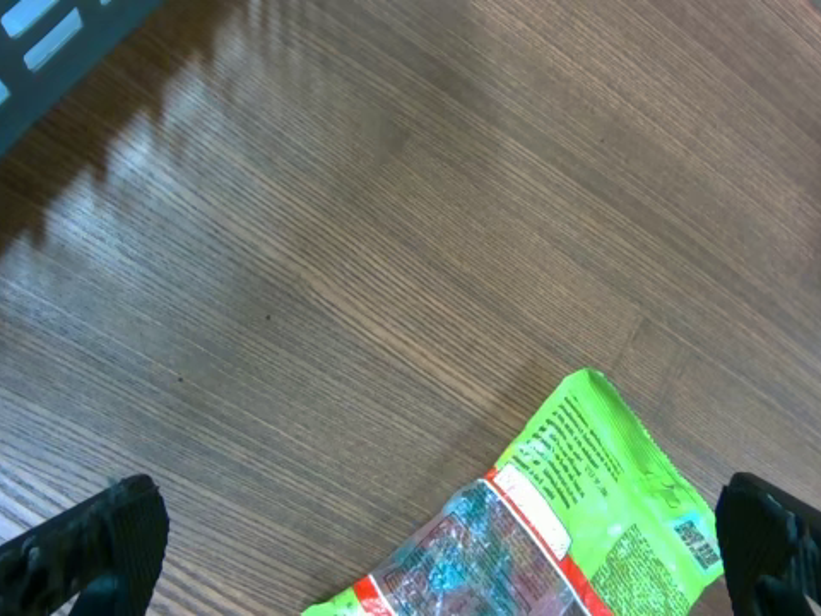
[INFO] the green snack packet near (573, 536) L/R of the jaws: Right.
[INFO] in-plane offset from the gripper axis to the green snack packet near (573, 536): Right: 6.1 cm, then down: 13.6 cm.
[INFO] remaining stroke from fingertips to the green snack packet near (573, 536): 11.4 cm.
